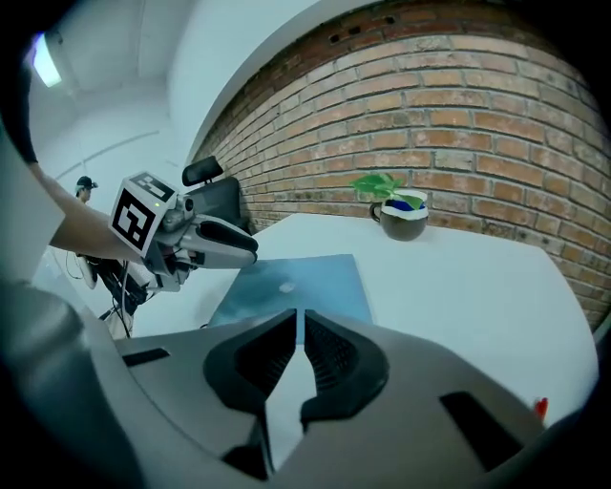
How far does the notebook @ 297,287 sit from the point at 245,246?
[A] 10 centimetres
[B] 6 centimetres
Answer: [A]
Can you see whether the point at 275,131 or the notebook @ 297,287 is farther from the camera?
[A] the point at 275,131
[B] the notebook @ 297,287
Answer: [A]
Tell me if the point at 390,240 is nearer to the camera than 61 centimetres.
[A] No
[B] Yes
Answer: [B]
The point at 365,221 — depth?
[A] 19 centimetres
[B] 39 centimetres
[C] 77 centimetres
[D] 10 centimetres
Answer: [B]
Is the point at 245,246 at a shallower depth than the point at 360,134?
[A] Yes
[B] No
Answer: [A]
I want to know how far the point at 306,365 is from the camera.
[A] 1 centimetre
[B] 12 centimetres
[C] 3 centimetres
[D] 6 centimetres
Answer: [B]
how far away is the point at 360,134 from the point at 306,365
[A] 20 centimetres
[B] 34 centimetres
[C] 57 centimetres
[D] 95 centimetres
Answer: [C]
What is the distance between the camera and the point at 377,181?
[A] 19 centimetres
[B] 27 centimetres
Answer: [B]
